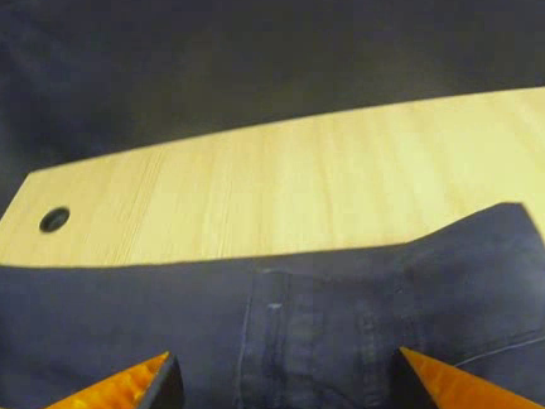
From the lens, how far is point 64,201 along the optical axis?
0.578 m

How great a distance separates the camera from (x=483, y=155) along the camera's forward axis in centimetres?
44.5

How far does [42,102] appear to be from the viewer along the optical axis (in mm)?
575

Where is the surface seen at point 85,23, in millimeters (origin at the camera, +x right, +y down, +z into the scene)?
(-256, -277, 458)

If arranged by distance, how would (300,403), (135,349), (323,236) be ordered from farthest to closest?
(323,236), (135,349), (300,403)

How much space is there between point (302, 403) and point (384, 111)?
45.7cm

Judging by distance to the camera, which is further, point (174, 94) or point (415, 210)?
point (174, 94)

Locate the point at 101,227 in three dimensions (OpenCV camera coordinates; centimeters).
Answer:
(-22.7, 3.6, 50.3)

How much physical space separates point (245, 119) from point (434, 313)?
420mm

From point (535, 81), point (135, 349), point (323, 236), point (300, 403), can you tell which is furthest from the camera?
point (535, 81)

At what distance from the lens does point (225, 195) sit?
19.53 inches

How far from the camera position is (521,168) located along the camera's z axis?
16.32 inches

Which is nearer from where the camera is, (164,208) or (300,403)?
(300,403)

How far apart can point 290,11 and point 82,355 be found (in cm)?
48.5

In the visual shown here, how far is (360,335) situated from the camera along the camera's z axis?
0.976 feet

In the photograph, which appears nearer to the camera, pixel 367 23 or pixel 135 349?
pixel 135 349

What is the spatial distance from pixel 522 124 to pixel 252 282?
0.430 metres

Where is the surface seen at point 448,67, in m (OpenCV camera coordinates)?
(0.243, -0.213, 0.493)

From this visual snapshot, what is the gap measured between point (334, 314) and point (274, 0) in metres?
0.399

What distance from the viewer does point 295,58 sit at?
500mm

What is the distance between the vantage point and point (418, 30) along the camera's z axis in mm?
450

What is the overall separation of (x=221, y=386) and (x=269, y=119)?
0.431 metres

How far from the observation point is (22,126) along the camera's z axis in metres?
0.610
